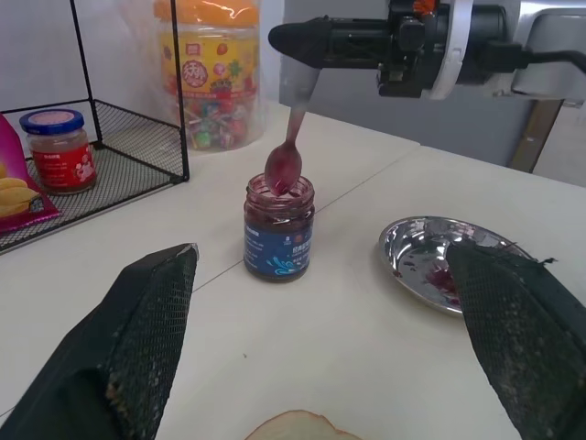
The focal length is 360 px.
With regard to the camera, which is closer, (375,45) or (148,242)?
(375,45)

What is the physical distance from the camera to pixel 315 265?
1.082ft

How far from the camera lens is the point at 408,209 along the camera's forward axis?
1.419 feet

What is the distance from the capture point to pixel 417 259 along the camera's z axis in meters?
0.343

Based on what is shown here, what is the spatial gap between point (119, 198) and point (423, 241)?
0.329 metres

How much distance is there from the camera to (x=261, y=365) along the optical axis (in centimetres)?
23.8

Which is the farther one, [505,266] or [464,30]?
[464,30]

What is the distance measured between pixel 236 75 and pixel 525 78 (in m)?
0.375

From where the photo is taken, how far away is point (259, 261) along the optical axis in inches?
11.37

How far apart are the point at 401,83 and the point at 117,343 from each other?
0.224 m

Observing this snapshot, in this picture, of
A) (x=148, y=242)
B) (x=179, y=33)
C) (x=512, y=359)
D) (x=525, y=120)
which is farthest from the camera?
(x=525, y=120)

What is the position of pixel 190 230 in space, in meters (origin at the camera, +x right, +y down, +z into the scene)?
(-0.101, 0.006, 0.362)

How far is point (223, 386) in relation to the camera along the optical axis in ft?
0.731

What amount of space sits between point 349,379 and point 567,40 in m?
0.234

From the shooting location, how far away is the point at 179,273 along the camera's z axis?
8.6cm

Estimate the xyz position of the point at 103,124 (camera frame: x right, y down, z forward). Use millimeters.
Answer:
(-277, -147, 525)

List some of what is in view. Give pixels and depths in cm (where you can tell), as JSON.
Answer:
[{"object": "spoon", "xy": [287, 152], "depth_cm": 26.8}, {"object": "metal dish", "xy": [439, 268]}, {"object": "jam", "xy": [279, 228], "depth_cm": 27.2}]

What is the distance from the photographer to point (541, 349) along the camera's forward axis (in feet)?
0.214
